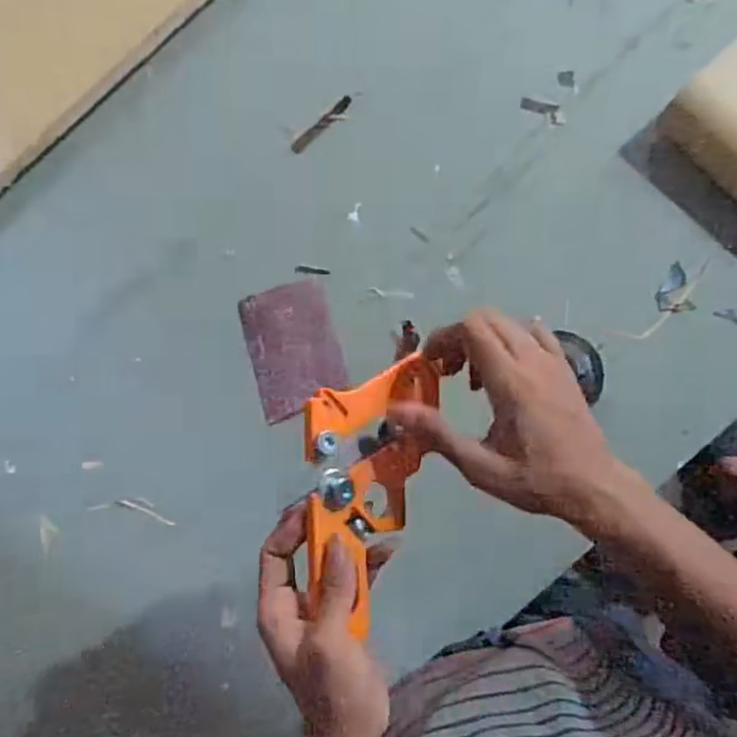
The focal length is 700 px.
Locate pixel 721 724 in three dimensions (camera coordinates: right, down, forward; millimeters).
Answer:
(172, 173, 317)

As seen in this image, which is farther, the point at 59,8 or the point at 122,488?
the point at 59,8

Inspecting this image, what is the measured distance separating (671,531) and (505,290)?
35.3cm

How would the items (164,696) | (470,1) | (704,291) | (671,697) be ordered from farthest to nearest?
(470,1)
(704,291)
(164,696)
(671,697)

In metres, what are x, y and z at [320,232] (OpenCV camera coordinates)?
(-0.048, -0.129, 0.730)

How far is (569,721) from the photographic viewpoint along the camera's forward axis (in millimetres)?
370

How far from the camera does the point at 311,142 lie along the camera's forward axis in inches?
29.43

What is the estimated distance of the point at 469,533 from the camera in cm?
73.2

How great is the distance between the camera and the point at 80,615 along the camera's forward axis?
2.096 feet

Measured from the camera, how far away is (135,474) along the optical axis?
0.672 meters

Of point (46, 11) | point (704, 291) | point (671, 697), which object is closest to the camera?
point (671, 697)

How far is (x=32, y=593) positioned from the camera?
0.644 meters

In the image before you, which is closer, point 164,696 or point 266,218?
point 164,696

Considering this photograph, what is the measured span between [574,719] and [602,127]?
575 millimetres

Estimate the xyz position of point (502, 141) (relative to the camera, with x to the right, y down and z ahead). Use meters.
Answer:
(0.131, -0.213, 0.733)

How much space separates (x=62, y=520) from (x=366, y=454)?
393mm

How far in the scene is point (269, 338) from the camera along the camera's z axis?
0.691 meters

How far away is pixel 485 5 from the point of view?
2.540ft

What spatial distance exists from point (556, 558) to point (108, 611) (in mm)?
447

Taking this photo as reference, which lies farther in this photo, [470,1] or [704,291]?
[470,1]

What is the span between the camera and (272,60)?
30.21 inches

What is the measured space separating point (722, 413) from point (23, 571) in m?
0.680

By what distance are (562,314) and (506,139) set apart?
18.1cm
